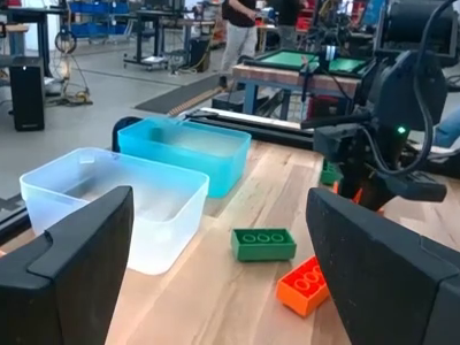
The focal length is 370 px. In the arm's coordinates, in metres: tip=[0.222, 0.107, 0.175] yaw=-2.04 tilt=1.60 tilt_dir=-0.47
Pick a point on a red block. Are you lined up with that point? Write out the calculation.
Red block: pixel (304, 284)
Spot straight below the gripper: below the picture
Gap right in the picture ≈ 0.101 m
Gap up in the picture ≈ 0.182 m
Picture right, in the arm's axes = (cos(yaw), sin(yaw)) = (cos(-2.04), sin(-2.04)) = (-0.452, -0.892)
Picture up, in the arm's axes = (-sin(yaw), cos(yaw)) = (0.892, -0.452)
Move = gap right × picture right + gap up × picture up = 0.101 × (-0.452, -0.892) + 0.182 × (0.892, -0.452) = (0.117, -0.172) m
Target = tip + move = (0.222, 0.107) + (0.117, -0.172) = (0.339, -0.065) m
Distance to move = √(0.117² + (-0.172)²) = 0.208 m
Lined up (within 0.02 m)? 0.208 ≥ 0.02, so no
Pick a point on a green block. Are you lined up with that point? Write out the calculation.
Green block: pixel (263, 242)
Spot straight below the gripper: below the picture
Gap right in the picture ≈ 0.073 m
Gap up in the picture ≈ 0.245 m
Picture right, in the arm's axes = (cos(yaw), sin(yaw)) = (cos(-2.04), sin(-2.04)) = (-0.452, -0.892)
Picture up, in the arm's axes = (-sin(yaw), cos(yaw)) = (0.892, -0.452)
Move = gap right × picture right + gap up × picture up = 0.073 × (-0.452, -0.892) + 0.245 × (0.892, -0.452) = (0.186, -0.176) m
Target = tip + move = (0.222, 0.107) + (0.186, -0.176) = (0.408, -0.069) m
Distance to move = √(0.186² + (-0.176)²) = 0.256 m
Lined up (within 0.02 m)? 0.256 ≥ 0.02, so no
